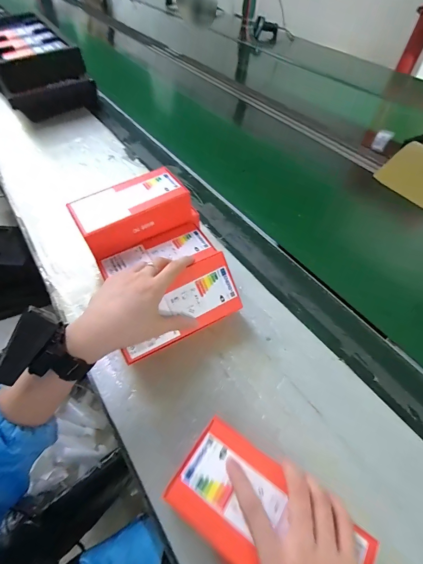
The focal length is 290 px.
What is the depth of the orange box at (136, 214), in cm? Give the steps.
Endpoints: (81, 234), (186, 189)
Physical span ≈ 19.5 cm
Span in the image = √((186 - 81)² + (234 - 189)²) = 114 px
Distance from the camera = focal length · physical span / span in the image = 290 · 19.5 / 114 = 49.6 cm
